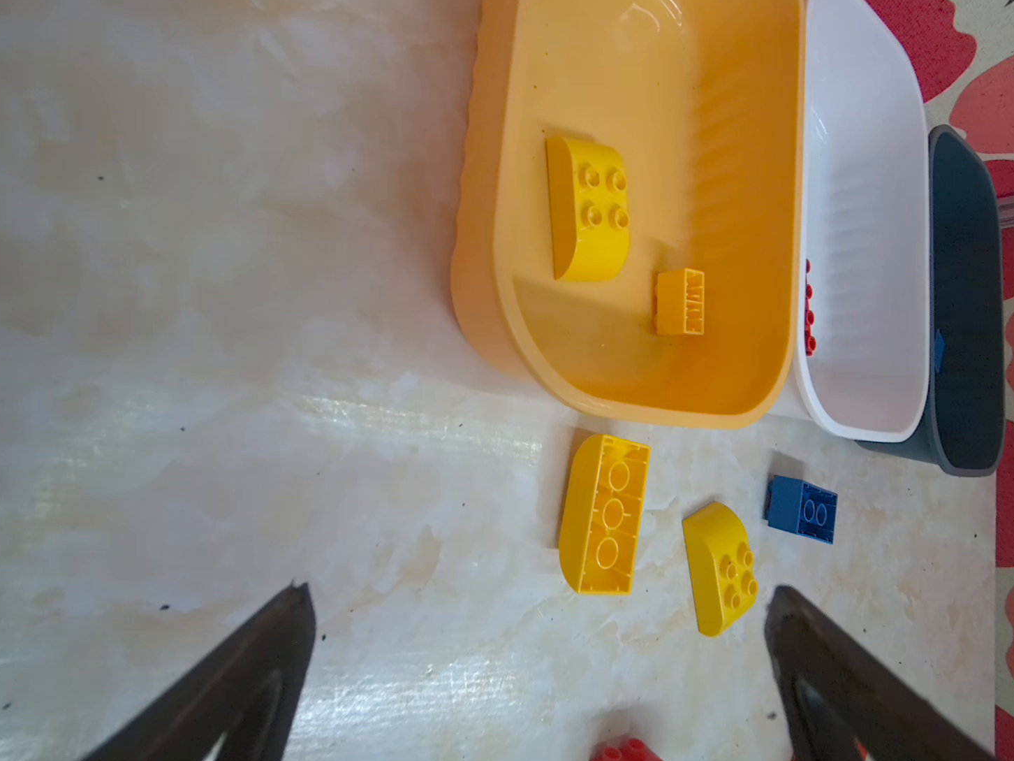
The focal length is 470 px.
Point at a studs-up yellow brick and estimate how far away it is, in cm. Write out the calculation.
Location: (587, 176)
Edge pixels: (550, 210), (627, 205)
Size in pixels = sqrt((627 - 550)^2 + (210 - 205)^2) = 77 px
Actual size ≈ 3.7 cm
Depth = focal length * actual size / size in pixels = 470 * 3.7 / 77 = 22.6 cm
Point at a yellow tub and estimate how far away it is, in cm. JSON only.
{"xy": [639, 30], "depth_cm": 26.4}
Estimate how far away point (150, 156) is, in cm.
14.7
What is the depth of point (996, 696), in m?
0.588
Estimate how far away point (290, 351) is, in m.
0.165
